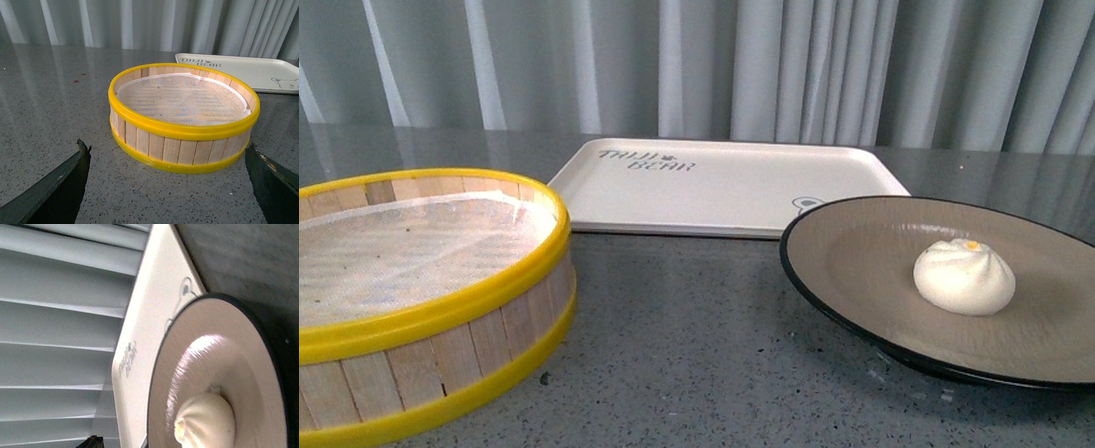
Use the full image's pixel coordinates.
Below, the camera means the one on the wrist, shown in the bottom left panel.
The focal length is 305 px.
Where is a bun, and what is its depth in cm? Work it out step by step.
Position in the image: (206, 426)
Edges: (174, 429), (235, 429)
Size in pixels = 235 - 174 = 61 px
Actual size ≈ 4.8 cm
Distance from the camera = focal length · actual size / size in pixels = 305 · 4.8 / 61 = 24.0 cm
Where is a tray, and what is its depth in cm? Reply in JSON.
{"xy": [149, 320], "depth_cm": 50.4}
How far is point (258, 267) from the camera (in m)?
0.256
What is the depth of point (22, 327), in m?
0.653
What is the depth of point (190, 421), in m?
0.231
